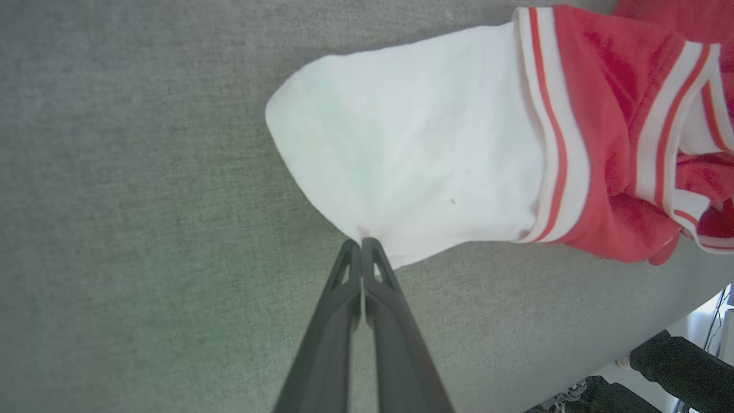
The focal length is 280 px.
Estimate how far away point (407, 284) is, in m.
0.152
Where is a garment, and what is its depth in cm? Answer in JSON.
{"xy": [503, 132], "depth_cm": 13.6}
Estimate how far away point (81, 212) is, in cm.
10.8
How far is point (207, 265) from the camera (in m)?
0.123
